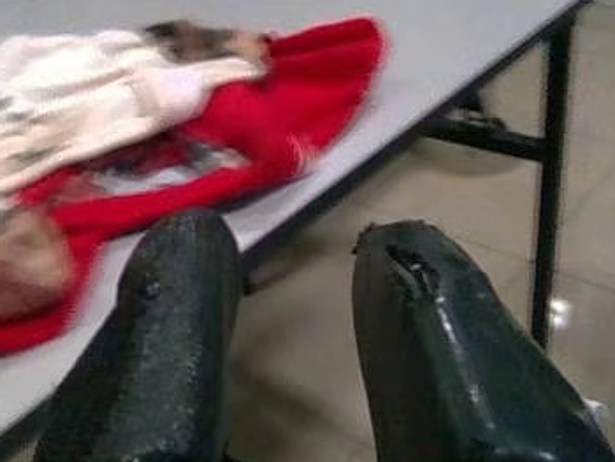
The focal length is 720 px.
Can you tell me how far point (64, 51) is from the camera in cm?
49.9

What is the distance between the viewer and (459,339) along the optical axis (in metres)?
0.07

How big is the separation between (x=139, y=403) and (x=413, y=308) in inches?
1.17

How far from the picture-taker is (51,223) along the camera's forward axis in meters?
0.32

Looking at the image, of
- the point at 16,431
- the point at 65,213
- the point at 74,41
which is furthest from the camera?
the point at 74,41

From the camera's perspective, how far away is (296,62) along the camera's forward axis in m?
0.52

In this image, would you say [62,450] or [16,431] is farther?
[16,431]

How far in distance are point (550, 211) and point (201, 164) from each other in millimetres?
634

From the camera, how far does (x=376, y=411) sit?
0.09 m

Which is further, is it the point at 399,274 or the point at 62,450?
the point at 399,274

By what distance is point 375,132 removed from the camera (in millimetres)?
437

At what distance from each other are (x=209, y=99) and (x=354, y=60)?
0.373ft

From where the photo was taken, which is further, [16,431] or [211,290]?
[16,431]

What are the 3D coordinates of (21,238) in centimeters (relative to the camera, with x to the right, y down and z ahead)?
(-12.8, 0.4, 31.3)

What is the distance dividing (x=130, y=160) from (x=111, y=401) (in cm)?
36.3

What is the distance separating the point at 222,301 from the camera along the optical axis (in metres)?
0.08

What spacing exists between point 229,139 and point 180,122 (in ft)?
0.12

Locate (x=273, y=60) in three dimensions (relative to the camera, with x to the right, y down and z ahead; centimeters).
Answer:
(-2.5, -12.6, 53.0)

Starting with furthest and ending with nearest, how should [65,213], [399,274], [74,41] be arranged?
[74,41] > [65,213] > [399,274]

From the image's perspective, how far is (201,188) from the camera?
1.211 ft

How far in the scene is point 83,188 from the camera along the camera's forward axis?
1.238 feet

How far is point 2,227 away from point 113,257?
5.5 cm

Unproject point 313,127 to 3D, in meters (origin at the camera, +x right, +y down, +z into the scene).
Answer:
(0.004, -0.062, 0.435)
